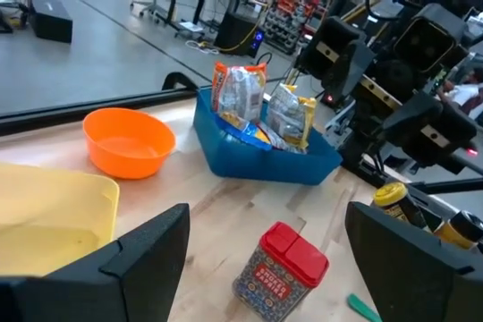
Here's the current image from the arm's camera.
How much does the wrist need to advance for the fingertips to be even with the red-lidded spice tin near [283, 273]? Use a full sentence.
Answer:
Along the gripper's pointing direction, the red-lidded spice tin near [283, 273] lies ahead of the fingertips by 11.9 centimetres.
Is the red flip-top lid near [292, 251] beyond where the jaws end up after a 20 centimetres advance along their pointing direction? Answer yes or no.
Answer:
No.
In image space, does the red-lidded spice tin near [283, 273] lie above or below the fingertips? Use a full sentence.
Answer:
The red-lidded spice tin near [283, 273] appears below the fingertips in the picture.
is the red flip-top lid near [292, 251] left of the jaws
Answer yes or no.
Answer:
No.
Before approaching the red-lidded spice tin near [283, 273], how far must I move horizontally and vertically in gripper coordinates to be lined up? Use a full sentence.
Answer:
To center the red-lidded spice tin near [283, 273] on the tool axis, the gripper moves 2.6 centimetres to the right and 12.9 centimetres down.
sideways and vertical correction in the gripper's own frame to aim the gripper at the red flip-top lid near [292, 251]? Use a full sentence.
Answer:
To center the red flip-top lid near [292, 251] on the tool axis, the gripper moves 3.6 centimetres to the right and 11.4 centimetres down.
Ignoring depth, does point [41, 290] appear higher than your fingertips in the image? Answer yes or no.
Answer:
No.
